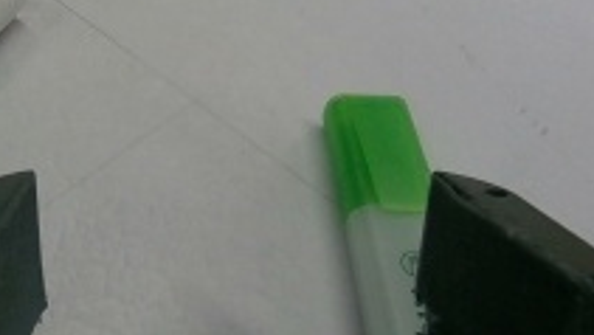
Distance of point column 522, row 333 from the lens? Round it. Close to 8 centimetres.
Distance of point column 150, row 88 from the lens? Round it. Close to 19 centimetres.
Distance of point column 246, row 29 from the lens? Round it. Close to 21 centimetres.
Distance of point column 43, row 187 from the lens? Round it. Close to 16 centimetres.
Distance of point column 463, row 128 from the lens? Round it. Close to 20 centimetres.
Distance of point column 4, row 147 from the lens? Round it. Close to 16 centimetres.
